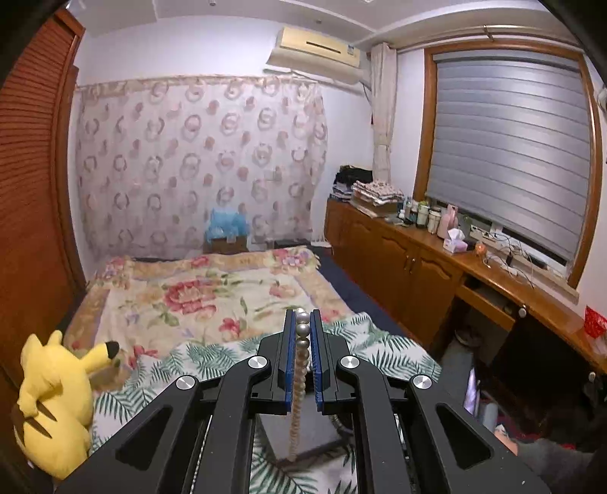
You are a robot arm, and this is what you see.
**I'd like the distance from the camera to point (305, 83).**
Its depth is about 1.68 m.

**I'd like the distance from the camera to point (290, 124).**
Its depth is about 1.82 m.

**I'd like the distance from the camera to point (351, 249).**
Its depth is about 2.02 m.

**I'd like the distance from the camera to point (493, 205).**
Its depth is about 1.20 m.

**I'd like the distance from the camera to point (175, 293).**
Its depth is about 1.01 m.

**I'd like the distance from the camera to point (354, 149).**
Its depth is about 2.14 m.

